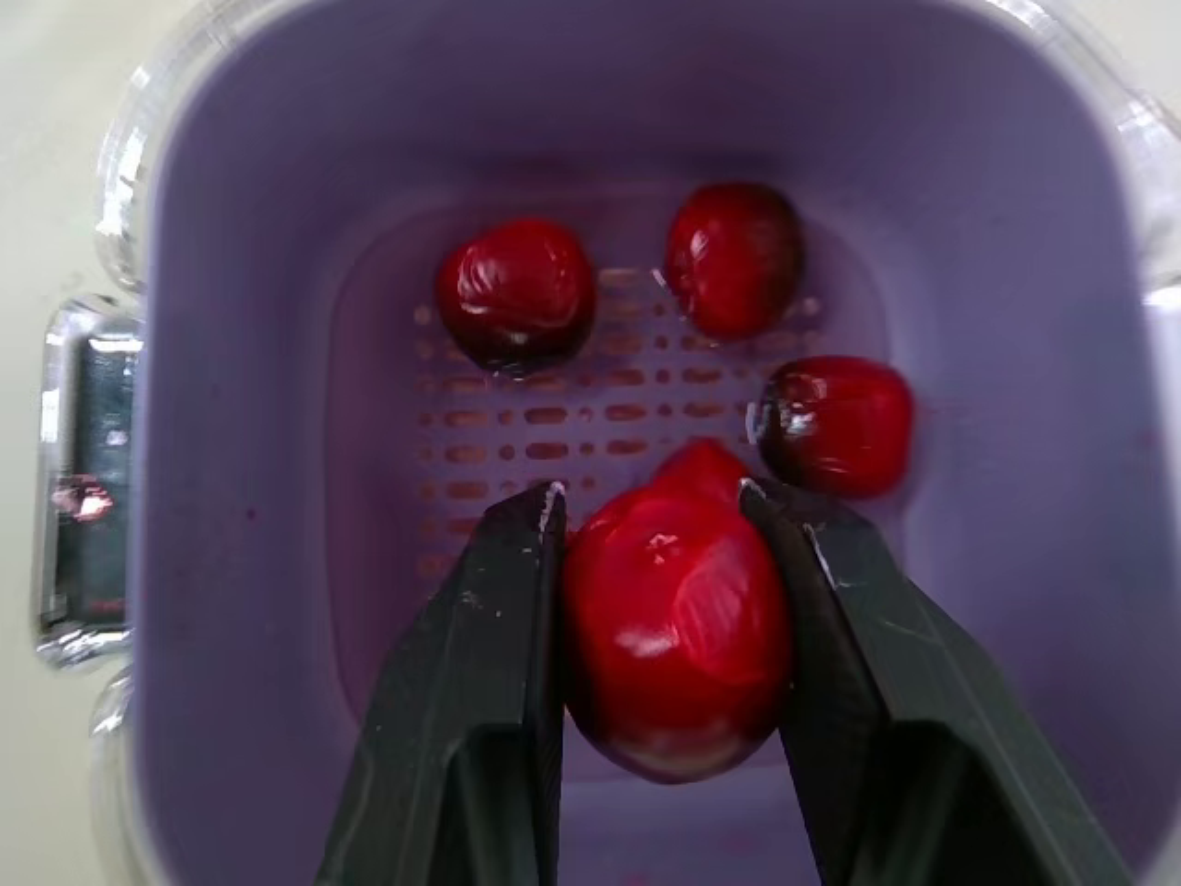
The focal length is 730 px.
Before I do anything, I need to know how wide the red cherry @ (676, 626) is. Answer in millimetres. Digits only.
22
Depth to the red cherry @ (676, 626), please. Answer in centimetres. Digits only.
6.9
